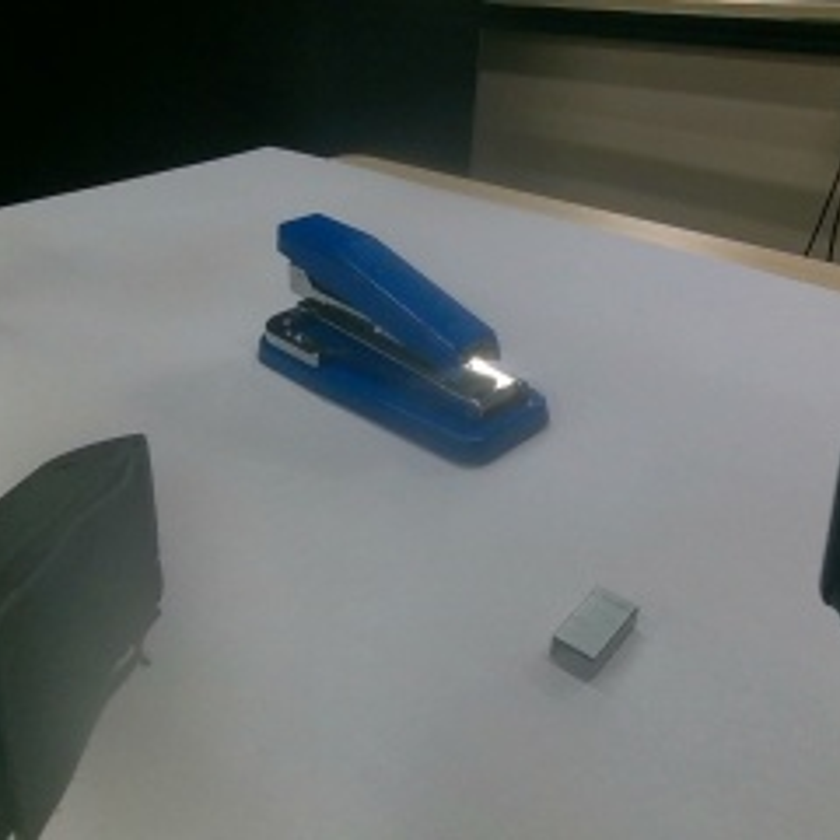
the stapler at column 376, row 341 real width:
5.5 cm.
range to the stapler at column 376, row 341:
30.7 cm.
